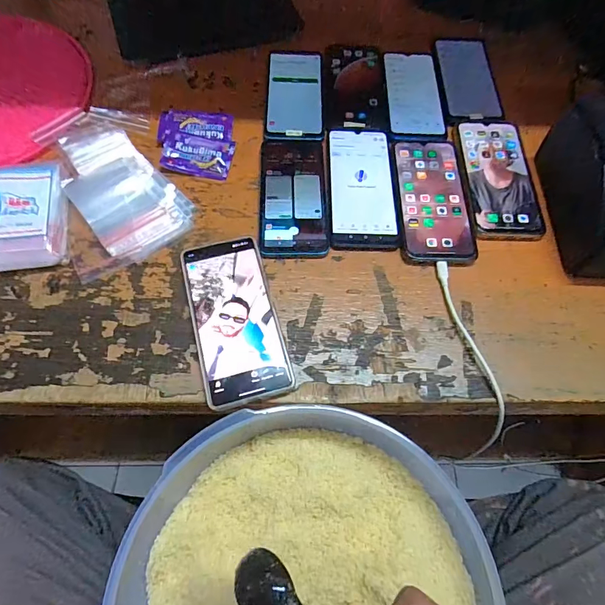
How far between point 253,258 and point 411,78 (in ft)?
1.149

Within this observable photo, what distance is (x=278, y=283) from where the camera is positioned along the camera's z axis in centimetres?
40.8

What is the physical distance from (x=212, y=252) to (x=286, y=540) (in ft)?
0.905

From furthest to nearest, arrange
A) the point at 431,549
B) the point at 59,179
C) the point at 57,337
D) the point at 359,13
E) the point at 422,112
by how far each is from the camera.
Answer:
the point at 359,13, the point at 422,112, the point at 59,179, the point at 57,337, the point at 431,549

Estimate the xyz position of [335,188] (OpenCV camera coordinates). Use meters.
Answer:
(0.037, -0.129, 0.450)

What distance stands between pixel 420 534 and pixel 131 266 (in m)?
0.373

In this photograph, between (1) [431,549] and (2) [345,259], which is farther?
(2) [345,259]

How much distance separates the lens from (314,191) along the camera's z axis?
0.449m

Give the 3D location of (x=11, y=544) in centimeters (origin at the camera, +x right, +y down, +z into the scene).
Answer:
(-28.4, 23.7, 38.7)

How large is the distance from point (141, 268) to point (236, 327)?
123 mm

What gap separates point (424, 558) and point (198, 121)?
1.691 ft

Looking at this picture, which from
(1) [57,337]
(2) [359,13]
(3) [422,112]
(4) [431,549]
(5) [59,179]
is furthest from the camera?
(2) [359,13]

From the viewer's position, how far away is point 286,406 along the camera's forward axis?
358 mm

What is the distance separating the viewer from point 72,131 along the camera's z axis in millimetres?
455

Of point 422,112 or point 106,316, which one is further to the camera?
point 422,112

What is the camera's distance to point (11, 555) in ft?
1.249

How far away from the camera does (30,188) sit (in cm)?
40.7

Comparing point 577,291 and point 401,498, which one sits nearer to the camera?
point 401,498

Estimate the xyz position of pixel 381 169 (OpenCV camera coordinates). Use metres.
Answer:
(0.094, -0.157, 0.467)

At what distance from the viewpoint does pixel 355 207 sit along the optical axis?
0.442 meters

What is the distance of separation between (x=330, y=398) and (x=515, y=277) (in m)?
0.236

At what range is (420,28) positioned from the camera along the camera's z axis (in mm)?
573

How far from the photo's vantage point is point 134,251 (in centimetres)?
40.7
